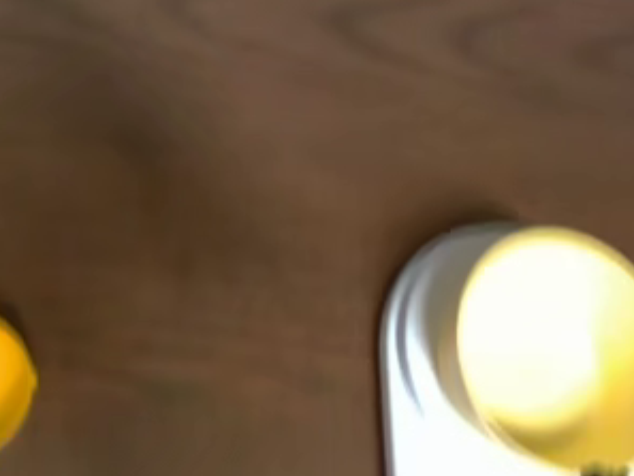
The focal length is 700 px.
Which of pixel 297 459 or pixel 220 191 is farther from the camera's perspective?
pixel 220 191

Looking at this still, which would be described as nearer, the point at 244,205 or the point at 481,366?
the point at 481,366

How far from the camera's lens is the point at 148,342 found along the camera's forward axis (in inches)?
14.03

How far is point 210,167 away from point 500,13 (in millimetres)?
259

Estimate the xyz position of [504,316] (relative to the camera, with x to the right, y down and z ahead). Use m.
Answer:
(0.097, 0.042, 0.373)

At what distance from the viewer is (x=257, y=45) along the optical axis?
0.45 metres

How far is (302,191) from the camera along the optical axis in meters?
0.42

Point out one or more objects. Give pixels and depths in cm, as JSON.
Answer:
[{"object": "desk", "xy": [201, 127], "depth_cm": 41.4}, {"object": "bowl", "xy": [566, 344], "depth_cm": 38.8}]

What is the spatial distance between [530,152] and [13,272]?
338 millimetres

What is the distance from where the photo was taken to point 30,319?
0.34m

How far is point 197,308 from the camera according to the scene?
0.37 m

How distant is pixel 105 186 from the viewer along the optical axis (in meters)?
0.38

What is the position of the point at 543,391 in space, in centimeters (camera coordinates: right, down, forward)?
(11.8, 8.2, 37.5)

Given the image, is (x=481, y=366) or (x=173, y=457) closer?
(x=173, y=457)

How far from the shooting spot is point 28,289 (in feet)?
1.14

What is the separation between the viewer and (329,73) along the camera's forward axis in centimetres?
45.7

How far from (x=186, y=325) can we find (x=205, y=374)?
28mm
